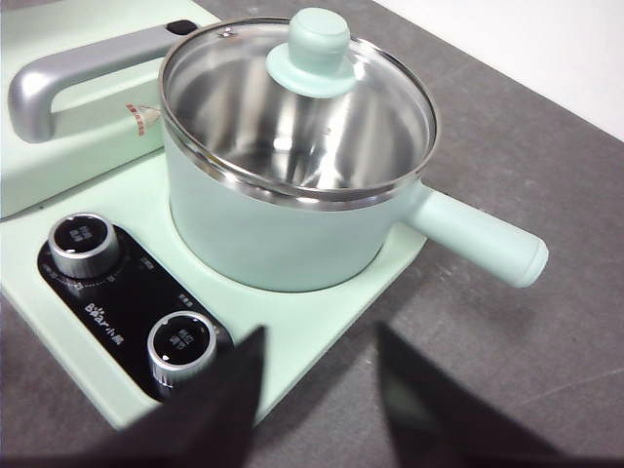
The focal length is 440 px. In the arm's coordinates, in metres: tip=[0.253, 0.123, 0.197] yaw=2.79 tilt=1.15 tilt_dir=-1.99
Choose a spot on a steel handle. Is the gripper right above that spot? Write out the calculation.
Steel handle: pixel (35, 85)
Going straight down, the gripper lands: below the picture
Gap right in the picture ≈ -0.154 m
Gap up in the picture ≈ 0.160 m
Picture right, in the arm's axes = (cos(yaw), sin(yaw)) = (cos(2.79), sin(2.79)) = (-0.939, 0.344)
Picture up, in the arm's axes = (-sin(yaw), cos(yaw)) = (-0.344, -0.939)
Move = gap right × picture right + gap up × picture up = -0.154 × (-0.939, 0.344) + 0.160 × (-0.344, -0.939) = (0.090, -0.203) m
New position = tip + move = (0.253, 0.123) + (0.090, -0.203) = (0.343, -0.080) m
Length of the move = √(0.090² + (-0.203)²) = 0.222 m
Lined up (within 0.02 m)? 0.222 ≥ 0.02, so no
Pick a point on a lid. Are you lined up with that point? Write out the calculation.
Lid: pixel (258, 126)
Going straight down, the gripper lands: below the picture
Gap right in the picture ≈ -0.032 m
Gap up in the picture ≈ 0.166 m
Picture right, in the arm's axes = (cos(yaw), sin(yaw)) = (cos(2.79), sin(2.79)) = (-0.939, 0.344)
Picture up, in the arm's axes = (-sin(yaw), cos(yaw)) = (-0.344, -0.939)
Move = gap right × picture right + gap up × picture up = -0.032 × (-0.939, 0.344) + 0.166 × (-0.344, -0.939) = (-0.027, -0.167) m
New position = tip + move = (0.253, 0.123) + (-0.027, -0.167) = (0.226, -0.044) m
Length of the move = √((-0.027)² + (-0.167)²) = 0.169 m
Lined up (within 0.02 m)? 0.169 ≥ 0.02, so no
